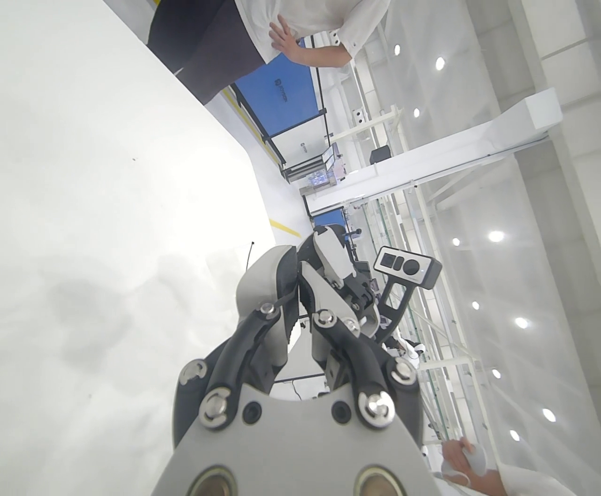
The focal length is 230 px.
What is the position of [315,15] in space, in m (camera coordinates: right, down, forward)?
(0.076, -0.751, 0.639)

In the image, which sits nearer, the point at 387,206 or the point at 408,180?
the point at 408,180

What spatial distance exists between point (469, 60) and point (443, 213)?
2138 mm

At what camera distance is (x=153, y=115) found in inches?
12.12

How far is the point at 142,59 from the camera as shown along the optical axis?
1.008ft

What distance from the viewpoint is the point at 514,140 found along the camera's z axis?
1.949 metres

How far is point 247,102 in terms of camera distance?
2211 millimetres

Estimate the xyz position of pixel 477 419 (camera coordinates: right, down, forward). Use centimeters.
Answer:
(351.4, 302.6, 386.1)

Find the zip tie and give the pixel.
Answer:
(249, 257)

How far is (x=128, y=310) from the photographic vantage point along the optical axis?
0.205m

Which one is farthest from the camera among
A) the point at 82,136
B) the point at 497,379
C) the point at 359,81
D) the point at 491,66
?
the point at 359,81

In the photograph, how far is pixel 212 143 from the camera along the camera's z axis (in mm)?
469

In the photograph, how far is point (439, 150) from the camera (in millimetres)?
2552

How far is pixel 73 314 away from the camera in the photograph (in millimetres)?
160

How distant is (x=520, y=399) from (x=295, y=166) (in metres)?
5.021

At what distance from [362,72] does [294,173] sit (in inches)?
98.46

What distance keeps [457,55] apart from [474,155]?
135.1 centimetres

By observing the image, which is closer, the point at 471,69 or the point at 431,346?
the point at 471,69
